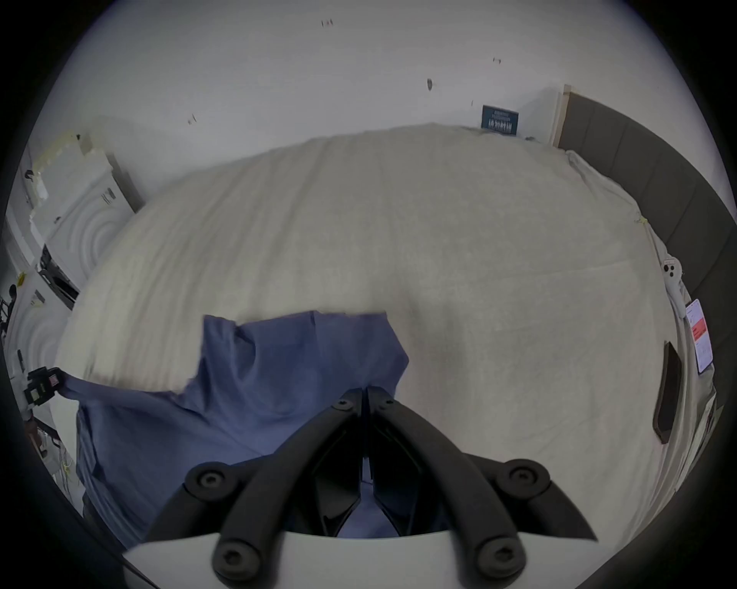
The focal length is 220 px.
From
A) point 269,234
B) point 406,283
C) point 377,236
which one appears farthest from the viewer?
point 269,234

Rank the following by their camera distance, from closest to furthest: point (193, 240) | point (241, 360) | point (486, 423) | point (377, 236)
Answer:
point (486, 423), point (241, 360), point (377, 236), point (193, 240)

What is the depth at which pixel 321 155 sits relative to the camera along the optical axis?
1.562 feet

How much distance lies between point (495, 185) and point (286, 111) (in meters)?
0.782

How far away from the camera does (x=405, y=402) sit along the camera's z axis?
15.6 centimetres

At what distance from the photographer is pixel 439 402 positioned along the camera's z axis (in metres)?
0.152

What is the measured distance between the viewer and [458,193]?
1.004ft

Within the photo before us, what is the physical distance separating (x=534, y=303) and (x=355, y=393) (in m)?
0.206

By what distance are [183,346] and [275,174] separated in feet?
1.396

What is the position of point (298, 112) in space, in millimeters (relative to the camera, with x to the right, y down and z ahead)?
(-266, -687, 606)

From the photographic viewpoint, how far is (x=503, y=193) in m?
0.303

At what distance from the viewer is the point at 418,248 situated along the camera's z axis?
0.243 meters

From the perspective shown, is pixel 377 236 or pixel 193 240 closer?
pixel 377 236

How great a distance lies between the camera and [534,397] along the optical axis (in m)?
0.140

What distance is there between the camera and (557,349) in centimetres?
15.7

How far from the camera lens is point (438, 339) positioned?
0.594 ft

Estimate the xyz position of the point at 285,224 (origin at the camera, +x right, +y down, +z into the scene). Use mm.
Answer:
(-122, -103, 296)

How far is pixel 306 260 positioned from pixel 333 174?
24.2 centimetres

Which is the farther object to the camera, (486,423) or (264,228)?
(264,228)

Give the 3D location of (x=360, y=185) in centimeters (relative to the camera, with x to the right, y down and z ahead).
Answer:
(-1.4, -18.7, 34.3)

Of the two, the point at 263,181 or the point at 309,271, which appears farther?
the point at 263,181

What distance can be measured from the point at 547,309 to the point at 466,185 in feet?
0.817

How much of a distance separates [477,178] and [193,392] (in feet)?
1.714
